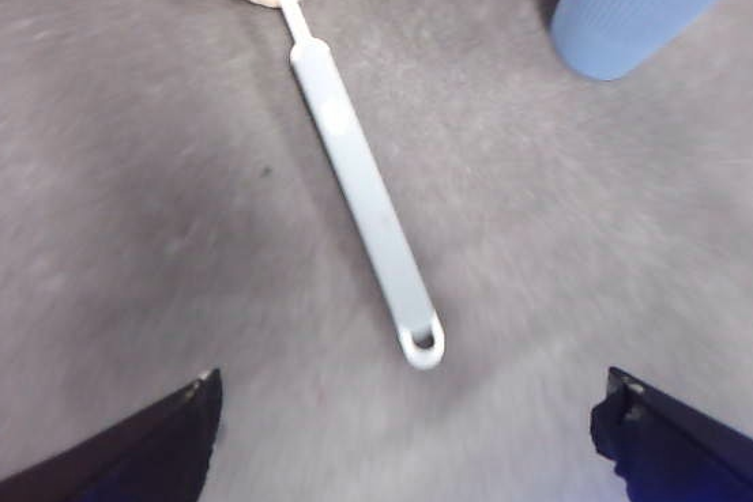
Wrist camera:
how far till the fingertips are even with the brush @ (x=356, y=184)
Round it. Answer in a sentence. Moving straight along its axis, the tool tip reaches the level of the brush @ (x=356, y=184) after 17 centimeters.
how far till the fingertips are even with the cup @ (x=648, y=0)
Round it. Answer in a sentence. Moving straight along its axis, the tool tip reaches the level of the cup @ (x=648, y=0) after 20 centimeters.
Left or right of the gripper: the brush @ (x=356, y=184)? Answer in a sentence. The lateral correction needed for the brush @ (x=356, y=184) is to the left.
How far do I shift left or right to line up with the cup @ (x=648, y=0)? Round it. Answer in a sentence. To line the gripper up with the cup @ (x=648, y=0), it needs to move 11 centimeters right.
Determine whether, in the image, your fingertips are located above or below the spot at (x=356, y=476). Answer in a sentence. In the image, the fingertips are above the spot at (x=356, y=476).
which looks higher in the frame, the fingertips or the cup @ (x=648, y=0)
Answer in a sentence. The cup @ (x=648, y=0) is higher in the frame.
